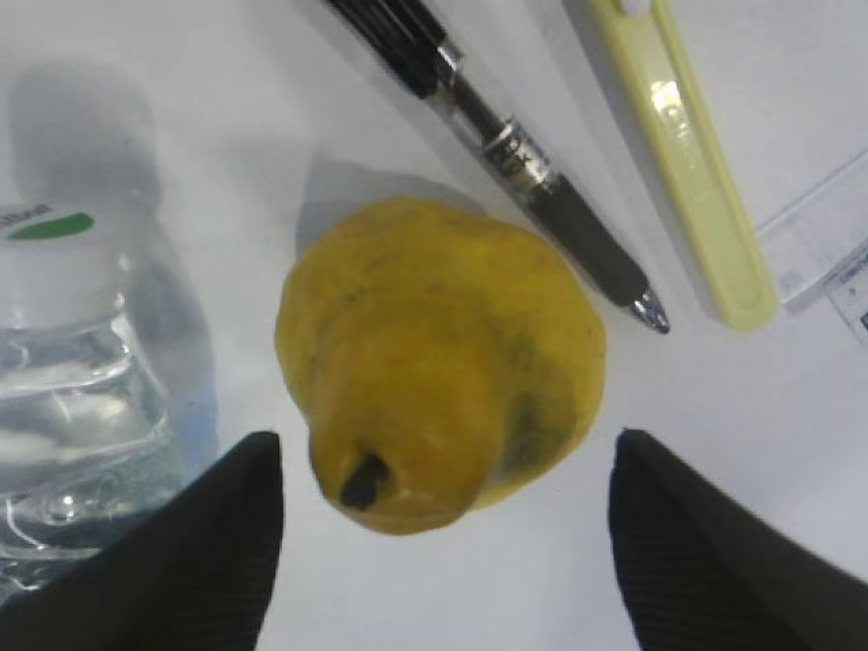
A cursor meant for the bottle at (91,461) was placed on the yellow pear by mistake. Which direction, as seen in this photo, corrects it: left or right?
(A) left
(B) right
(A)

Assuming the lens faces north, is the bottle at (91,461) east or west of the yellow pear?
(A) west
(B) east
(A)

